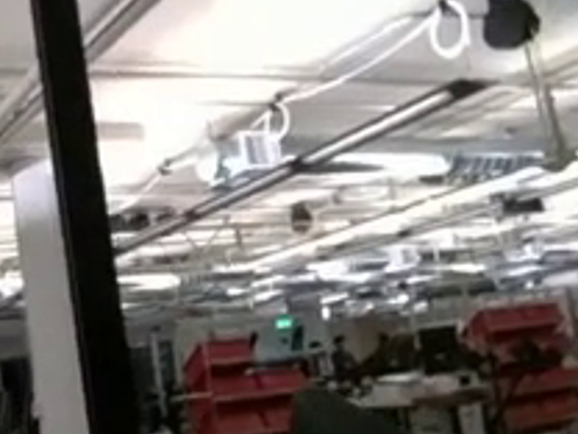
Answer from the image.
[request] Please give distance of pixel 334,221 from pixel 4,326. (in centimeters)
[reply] Around 232.2 centimeters, point to point.
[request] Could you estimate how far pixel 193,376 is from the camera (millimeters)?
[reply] That's 5869 millimeters.
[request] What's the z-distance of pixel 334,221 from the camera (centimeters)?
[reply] I'd say 629.4 centimeters.
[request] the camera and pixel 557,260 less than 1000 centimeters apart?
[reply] Yes.
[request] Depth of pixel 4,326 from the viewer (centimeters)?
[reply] The camera is 559.7 centimeters from pixel 4,326.
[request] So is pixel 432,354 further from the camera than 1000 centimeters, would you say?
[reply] No.
